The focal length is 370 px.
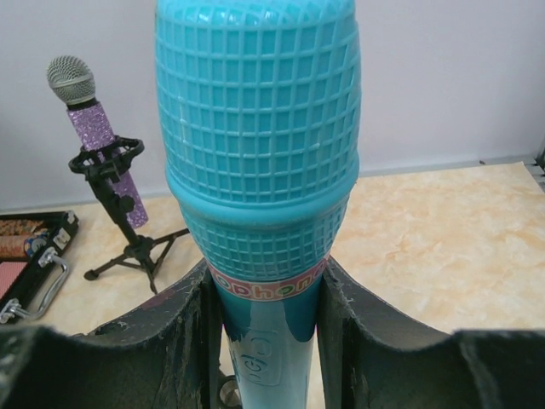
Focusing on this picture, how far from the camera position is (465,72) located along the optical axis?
54.2 cm

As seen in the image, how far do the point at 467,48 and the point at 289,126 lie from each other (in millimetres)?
568

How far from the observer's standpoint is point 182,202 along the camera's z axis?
0.08 metres

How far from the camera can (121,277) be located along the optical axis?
0.56m

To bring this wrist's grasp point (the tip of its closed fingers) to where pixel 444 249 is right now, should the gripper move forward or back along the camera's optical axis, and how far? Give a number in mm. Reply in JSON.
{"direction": "forward", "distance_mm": 346}

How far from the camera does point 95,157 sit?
476 millimetres

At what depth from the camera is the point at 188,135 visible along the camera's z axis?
72 millimetres

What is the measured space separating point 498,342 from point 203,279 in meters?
0.09

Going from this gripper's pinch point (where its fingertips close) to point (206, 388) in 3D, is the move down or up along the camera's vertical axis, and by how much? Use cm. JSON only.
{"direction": "down", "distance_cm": 2.7}

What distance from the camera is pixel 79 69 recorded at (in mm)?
434

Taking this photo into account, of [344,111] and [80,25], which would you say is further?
[80,25]

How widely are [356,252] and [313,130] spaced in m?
0.47

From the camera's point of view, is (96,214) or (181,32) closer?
(181,32)

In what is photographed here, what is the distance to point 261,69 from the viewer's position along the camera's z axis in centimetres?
6.2

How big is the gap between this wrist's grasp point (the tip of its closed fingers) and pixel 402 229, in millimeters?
430

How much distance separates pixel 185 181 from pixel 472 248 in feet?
1.65

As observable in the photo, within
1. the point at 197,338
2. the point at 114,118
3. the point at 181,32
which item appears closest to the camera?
the point at 181,32

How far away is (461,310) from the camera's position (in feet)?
1.40

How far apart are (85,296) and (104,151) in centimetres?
22.5

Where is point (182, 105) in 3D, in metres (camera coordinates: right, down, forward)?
(-0.017, -0.019, 0.069)

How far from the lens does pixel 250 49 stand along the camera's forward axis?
0.06 metres

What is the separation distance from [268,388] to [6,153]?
30.39 inches

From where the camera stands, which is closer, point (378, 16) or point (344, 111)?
point (344, 111)

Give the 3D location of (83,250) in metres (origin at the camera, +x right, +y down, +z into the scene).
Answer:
(-0.319, 0.077, 0.626)

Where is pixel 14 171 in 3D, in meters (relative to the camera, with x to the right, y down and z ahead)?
(-0.504, -0.064, 0.726)

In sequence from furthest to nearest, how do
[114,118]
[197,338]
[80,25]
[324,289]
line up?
[114,118] → [80,25] → [324,289] → [197,338]

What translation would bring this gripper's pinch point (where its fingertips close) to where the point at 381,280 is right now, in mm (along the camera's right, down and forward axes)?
(143, 78, 328)
